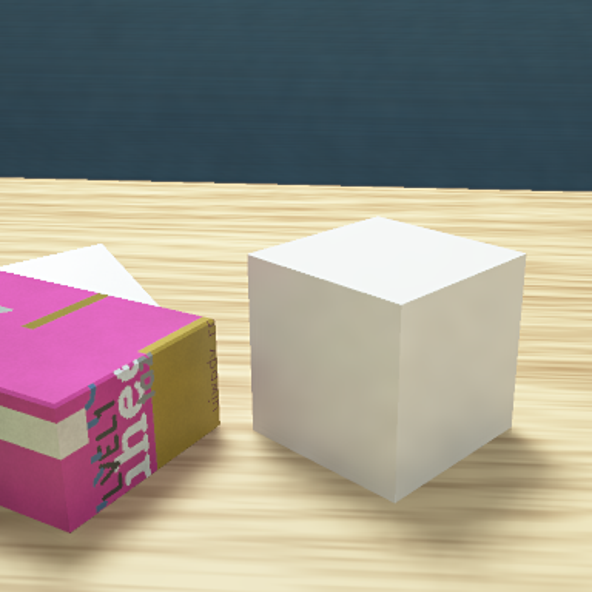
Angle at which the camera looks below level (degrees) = 21
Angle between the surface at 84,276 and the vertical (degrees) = 67
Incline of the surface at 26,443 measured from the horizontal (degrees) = 90
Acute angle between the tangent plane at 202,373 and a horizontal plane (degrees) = 90
